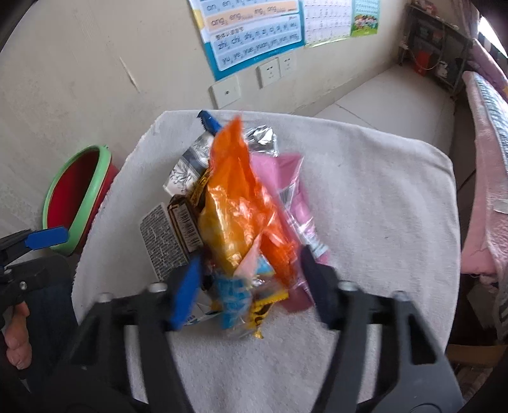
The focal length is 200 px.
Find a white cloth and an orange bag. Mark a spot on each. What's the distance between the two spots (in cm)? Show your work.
White cloth: pixel (381, 192), depth ≈ 19.8 cm
Orange bag: pixel (240, 210), depth ≈ 11.0 cm
Gap in the image plane ≈ 16.2 cm
Depth gap = 19.8 - 11.0 = 8.8 cm
Straight-line distance = √(gap in the image plane² + depth gap²) = √(16.2² + 8.8²) = 18.4 cm
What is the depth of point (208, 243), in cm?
10.6
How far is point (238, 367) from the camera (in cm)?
13.9
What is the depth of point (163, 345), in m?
0.04
